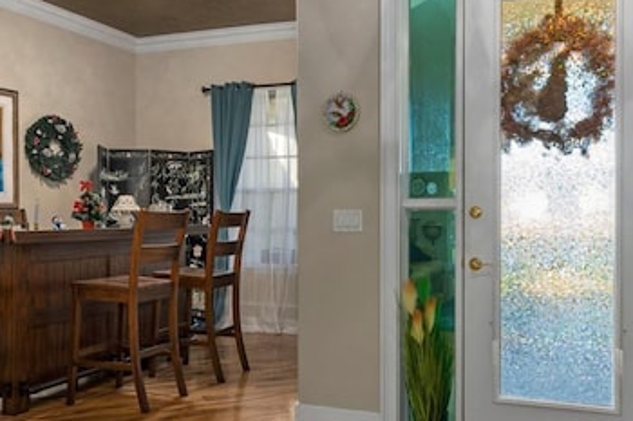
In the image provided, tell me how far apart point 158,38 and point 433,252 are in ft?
14.5

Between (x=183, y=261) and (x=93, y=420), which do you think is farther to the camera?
(x=183, y=261)

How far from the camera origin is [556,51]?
2.77 m

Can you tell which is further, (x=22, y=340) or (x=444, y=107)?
(x=22, y=340)

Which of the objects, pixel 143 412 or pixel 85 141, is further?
pixel 85 141

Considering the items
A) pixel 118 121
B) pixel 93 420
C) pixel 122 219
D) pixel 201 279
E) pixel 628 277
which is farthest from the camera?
pixel 118 121

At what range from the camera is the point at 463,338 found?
115 inches

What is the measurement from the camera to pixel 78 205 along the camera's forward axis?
452 cm

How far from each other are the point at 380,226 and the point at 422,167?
1.16 ft

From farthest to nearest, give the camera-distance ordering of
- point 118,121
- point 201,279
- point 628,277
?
point 118,121, point 201,279, point 628,277

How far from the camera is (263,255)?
5.96 m

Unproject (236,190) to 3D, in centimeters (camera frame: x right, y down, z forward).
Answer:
(-74, -18, 603)

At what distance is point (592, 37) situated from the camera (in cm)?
270

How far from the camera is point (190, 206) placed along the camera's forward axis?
6.15 meters

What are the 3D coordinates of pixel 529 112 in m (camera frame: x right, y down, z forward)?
(0.98, -0.45, 2.82)

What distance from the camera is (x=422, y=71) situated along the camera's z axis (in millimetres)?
3039

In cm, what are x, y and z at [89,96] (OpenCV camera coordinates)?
(-206, -104, 605)

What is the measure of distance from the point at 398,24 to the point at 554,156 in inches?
38.6

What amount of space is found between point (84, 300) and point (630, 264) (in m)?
3.11

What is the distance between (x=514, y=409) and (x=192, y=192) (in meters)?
4.10

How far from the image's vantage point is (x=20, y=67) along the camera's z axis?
213 inches

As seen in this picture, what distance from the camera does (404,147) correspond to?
3.06 meters

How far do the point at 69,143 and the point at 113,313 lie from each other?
2.12m
